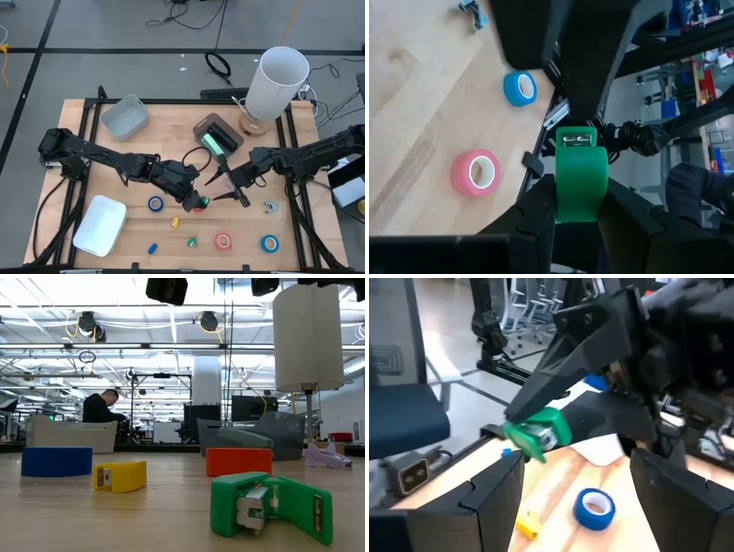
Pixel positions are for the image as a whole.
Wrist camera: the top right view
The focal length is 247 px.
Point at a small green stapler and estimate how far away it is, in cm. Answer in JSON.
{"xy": [577, 164], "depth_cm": 8.6}
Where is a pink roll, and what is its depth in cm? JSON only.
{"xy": [477, 171], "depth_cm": 34.1}
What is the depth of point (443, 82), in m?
0.325
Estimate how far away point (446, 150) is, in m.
0.313
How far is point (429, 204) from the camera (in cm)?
28.5
